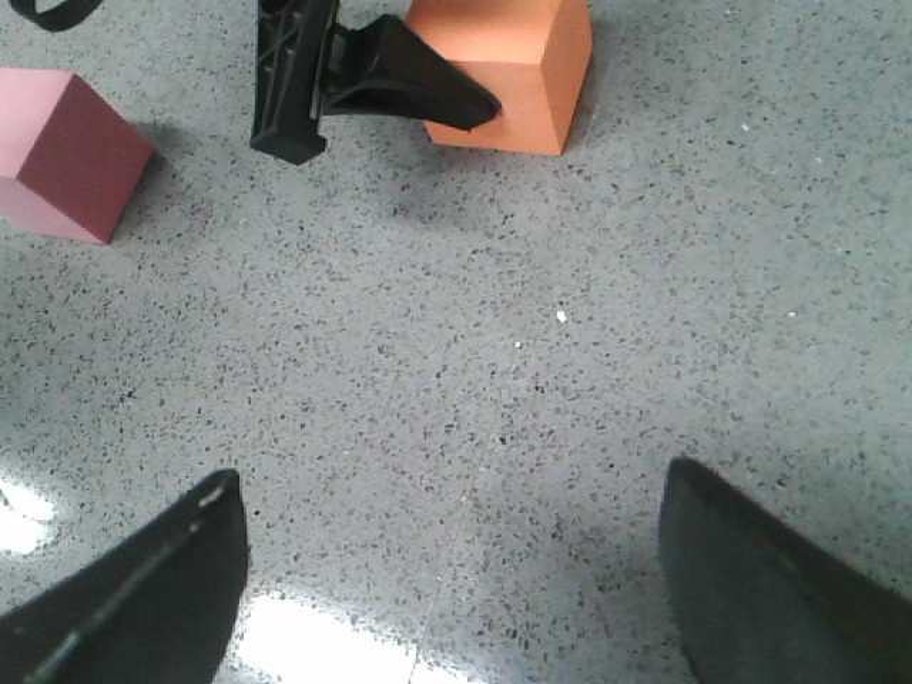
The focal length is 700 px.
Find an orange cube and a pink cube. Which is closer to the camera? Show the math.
Orange cube: pixel (523, 49), depth ≈ 26.2 cm
Pink cube: pixel (74, 160), depth ≈ 33.1 cm
Depths: 26.2 < 33.1
Answer: orange cube
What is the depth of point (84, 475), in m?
0.309
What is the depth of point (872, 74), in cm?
29.0
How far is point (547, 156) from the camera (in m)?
0.314
